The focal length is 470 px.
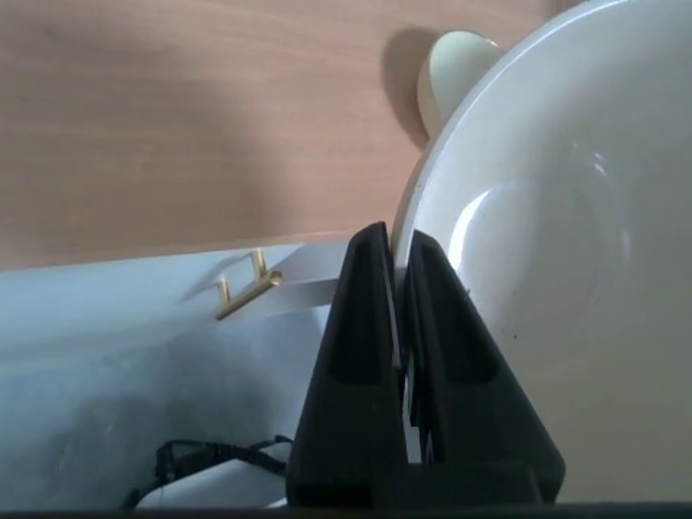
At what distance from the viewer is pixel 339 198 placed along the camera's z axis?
281 mm

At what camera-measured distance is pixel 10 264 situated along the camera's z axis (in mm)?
186

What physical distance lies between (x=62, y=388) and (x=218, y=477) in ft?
1.16

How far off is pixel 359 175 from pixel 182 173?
110 mm

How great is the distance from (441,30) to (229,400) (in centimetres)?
82.5

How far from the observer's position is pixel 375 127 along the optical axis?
320 mm

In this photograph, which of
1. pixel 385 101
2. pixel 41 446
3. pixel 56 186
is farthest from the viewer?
pixel 41 446

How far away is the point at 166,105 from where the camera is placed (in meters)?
0.24

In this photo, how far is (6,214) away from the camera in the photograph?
7.36 inches

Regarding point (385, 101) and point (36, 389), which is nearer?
point (385, 101)

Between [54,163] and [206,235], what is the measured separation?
70 mm

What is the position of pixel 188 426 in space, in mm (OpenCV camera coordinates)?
(-312, 330, 928)

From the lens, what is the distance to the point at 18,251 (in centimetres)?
18.6

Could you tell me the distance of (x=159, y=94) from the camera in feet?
0.79

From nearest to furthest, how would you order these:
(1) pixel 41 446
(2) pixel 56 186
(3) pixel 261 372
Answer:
(2) pixel 56 186 → (1) pixel 41 446 → (3) pixel 261 372

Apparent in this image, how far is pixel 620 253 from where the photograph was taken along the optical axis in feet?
0.56

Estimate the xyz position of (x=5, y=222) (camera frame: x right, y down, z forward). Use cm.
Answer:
(-13.4, -1.4, 18.6)

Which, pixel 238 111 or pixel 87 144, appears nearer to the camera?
pixel 87 144

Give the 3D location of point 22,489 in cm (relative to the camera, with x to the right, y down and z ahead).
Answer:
(-53.4, 38.0, 77.2)

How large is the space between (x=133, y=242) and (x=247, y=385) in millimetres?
854

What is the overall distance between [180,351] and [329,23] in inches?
31.15

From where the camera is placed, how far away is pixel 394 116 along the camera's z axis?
1.097ft

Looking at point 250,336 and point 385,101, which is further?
point 250,336
